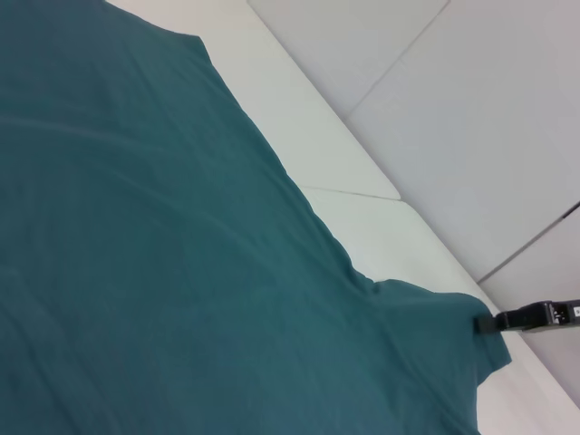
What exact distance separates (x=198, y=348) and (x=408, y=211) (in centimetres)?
58.0

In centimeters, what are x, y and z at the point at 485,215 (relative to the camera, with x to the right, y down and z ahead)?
(30.4, -0.8, 83.9)

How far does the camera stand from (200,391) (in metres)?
0.34

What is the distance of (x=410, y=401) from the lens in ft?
1.59

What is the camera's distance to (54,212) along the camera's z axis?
36.7 centimetres

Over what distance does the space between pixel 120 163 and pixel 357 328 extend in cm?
25.6

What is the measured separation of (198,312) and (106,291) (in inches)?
2.69

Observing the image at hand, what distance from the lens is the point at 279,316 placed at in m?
0.45

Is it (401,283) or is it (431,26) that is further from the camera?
(431,26)

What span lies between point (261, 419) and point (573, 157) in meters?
0.61

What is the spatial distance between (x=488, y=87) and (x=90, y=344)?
0.72 meters

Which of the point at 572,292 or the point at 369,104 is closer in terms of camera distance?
the point at 572,292

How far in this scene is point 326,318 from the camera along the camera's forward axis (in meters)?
0.49

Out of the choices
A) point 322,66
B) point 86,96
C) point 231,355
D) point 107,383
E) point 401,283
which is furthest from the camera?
point 322,66

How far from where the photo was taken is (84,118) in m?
0.46

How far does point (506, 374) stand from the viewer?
26.72 inches

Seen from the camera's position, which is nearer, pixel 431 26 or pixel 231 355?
pixel 231 355

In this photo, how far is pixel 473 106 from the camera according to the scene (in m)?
0.85

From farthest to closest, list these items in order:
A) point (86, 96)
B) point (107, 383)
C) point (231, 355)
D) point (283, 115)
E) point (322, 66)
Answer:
point (322, 66) → point (283, 115) → point (86, 96) → point (231, 355) → point (107, 383)

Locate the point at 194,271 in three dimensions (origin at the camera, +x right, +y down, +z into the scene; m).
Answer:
(-0.068, 0.039, 0.418)

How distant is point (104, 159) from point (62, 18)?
0.671 ft

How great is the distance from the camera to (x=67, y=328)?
311 mm

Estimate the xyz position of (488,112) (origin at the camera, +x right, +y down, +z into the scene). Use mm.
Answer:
(307, -162, 834)
